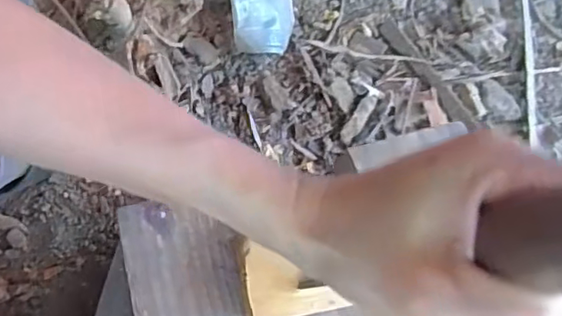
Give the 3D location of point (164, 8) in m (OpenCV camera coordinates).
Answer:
(-0.132, -0.168, 0.633)

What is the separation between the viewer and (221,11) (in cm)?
71.8

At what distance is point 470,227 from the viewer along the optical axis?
0.20m

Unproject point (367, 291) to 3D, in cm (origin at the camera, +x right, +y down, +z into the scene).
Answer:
(3.0, 4.9, 21.8)

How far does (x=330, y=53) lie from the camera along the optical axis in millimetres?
718

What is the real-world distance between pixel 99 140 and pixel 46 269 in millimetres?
385

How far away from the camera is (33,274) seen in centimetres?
55.5

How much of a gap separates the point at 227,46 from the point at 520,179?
0.52 metres

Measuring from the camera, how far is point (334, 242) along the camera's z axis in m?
0.23

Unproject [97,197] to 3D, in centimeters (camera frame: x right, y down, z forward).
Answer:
(-20.1, 4.3, 60.2)

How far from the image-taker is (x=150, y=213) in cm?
40.4

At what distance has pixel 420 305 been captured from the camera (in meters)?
0.20

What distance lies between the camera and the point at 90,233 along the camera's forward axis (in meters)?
0.59

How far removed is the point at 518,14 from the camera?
2.664 ft
